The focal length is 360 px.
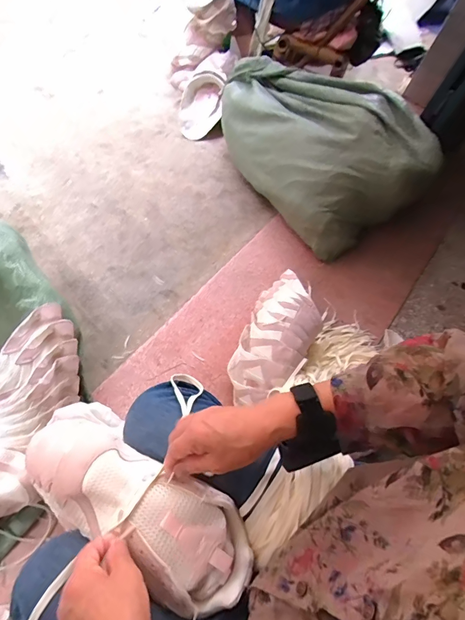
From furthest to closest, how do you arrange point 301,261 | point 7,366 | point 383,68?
point 383,68, point 301,261, point 7,366

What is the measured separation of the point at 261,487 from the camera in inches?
16.21

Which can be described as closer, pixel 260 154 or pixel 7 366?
pixel 7 366

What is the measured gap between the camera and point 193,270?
44.18 inches

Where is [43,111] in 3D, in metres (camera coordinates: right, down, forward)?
(-0.720, -0.754, 1.388)

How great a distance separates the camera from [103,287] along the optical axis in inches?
42.23

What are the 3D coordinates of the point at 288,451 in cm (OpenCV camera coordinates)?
(5.8, 14.5, 37.5)

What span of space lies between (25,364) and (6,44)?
1.680m

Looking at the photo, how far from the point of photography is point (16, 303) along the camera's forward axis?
29.86 inches

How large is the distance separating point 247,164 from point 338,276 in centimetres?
53.0

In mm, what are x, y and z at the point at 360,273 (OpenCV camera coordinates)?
(412, -118, 1175)

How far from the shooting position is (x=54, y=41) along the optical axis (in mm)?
1611

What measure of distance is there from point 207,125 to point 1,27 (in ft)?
3.552

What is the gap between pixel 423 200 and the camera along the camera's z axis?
1.160m

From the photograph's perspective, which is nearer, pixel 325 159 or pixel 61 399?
pixel 61 399

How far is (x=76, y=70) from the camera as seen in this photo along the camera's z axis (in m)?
1.503

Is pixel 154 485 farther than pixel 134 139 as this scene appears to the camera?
No

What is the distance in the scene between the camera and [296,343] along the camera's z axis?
0.857 meters

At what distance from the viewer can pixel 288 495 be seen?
1.319ft

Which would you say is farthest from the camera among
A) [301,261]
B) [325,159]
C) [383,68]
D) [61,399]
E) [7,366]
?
[383,68]

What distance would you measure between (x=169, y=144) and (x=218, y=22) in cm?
46.1

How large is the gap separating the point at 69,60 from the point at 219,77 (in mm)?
667

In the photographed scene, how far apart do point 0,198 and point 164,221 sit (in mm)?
519
